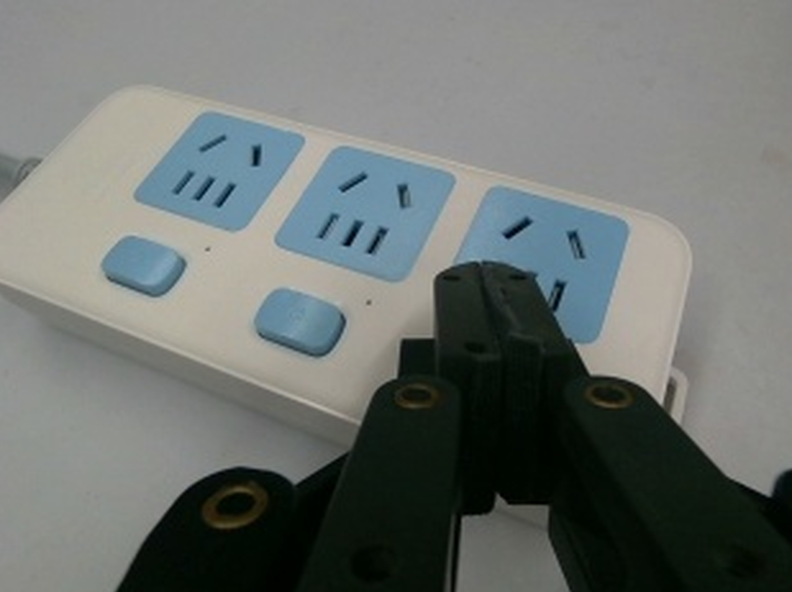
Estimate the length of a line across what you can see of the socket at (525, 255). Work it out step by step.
True span ≈ 3.4 cm
Edges: (468, 237), (614, 285)
Span in the image = √((614 − 468)² + (285 − 237)²) = 154 px
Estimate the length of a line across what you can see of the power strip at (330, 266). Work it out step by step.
True span ≈ 7.3 cm
Edges: (290, 421), (363, 141)
Span in the image = √((363 − 290)² + (421 − 141)²) = 289 px
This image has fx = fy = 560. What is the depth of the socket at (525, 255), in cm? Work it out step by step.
Depth = focal length × true span ÷ span in the image = 560 × 3.4 ÷ 154 = 12.4 cm
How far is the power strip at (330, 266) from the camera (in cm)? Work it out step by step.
Depth = focal length × true span ÷ span in the image = 560 × 7.3 ÷ 289 = 14.1 cm
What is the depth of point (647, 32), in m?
0.20
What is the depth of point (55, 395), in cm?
14.6
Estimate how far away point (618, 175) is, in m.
0.17
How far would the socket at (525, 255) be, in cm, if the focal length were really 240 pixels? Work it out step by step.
Depth = focal length × true span ÷ span in the image = 240 × 3.4 ÷ 154 = 5.3 cm
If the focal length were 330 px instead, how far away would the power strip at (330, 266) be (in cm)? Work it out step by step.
Depth = focal length × true span ÷ span in the image = 330 × 7.3 ÷ 289 = 8.3 cm
